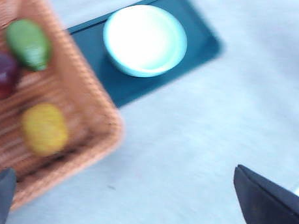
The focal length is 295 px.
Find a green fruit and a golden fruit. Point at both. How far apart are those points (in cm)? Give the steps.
Green fruit: pixel (28, 44), depth ≈ 40.7 cm
Golden fruit: pixel (45, 128), depth ≈ 37.3 cm
Difference across the image ≈ 11.7 cm
Depth difference = 40.7 - 37.3 = 3.4 cm
Distance = √(difference across the image² + depth difference²) = √(11.7² + 3.4²) = 12.2 cm
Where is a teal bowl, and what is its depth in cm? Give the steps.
Pixel: (144, 40)
Opposite edges: (127, 7), (163, 73)
Apparent size = √((163 - 127)² + (73 - 7)²) = 75 px
Physical size ≈ 12.1 cm
Distance from the camera = focal length · physical size / apparent size = 295 · 12.1 / 75 = 47.6 cm
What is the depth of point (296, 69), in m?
0.561
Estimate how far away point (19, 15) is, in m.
0.471
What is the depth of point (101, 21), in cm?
52.0
